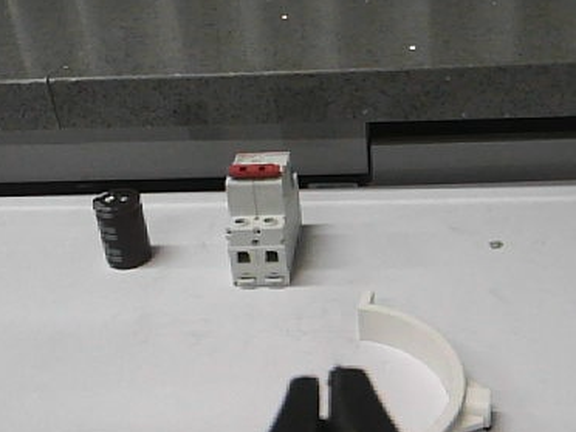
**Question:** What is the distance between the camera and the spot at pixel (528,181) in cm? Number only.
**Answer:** 56.4

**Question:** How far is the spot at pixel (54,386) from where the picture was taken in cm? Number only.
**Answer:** 40.8

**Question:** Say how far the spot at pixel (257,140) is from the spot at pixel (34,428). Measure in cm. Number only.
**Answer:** 27.3

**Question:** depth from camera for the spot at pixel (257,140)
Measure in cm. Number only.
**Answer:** 57.7

